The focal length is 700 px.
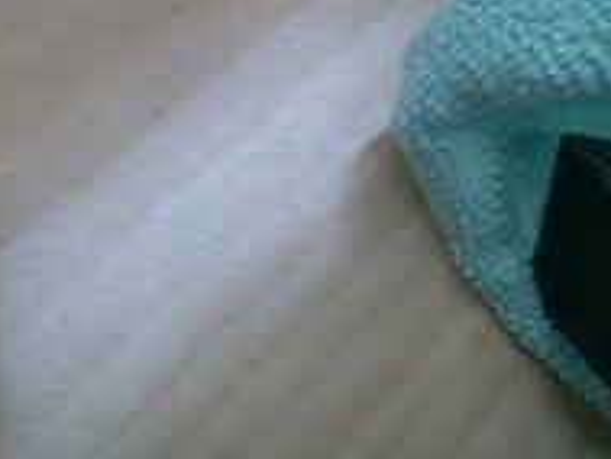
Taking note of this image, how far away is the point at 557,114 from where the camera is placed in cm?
9.7

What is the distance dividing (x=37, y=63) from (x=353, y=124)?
52mm

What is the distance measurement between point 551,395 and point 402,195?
3.4cm

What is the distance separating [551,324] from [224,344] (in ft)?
0.144

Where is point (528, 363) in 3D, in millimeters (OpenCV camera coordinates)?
(30, 18, 106)

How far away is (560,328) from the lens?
3.89 inches

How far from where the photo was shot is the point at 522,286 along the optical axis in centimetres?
10.2

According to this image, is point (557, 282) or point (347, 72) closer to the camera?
point (557, 282)

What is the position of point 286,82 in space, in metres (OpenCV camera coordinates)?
(-0.003, -0.024, 0.114)

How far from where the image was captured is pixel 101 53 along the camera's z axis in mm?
109

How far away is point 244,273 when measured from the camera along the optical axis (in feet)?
0.335

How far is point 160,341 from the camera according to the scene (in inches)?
3.82

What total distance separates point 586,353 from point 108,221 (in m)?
0.064

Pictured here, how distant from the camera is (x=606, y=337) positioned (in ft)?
0.286

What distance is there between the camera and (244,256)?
4.06 inches

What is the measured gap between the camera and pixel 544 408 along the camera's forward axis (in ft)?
0.341

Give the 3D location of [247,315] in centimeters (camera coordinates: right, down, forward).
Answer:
(-0.9, 1.2, 10.0)

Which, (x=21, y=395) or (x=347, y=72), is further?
(x=347, y=72)

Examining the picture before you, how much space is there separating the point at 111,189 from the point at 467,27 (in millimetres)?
54

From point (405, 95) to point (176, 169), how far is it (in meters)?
0.035
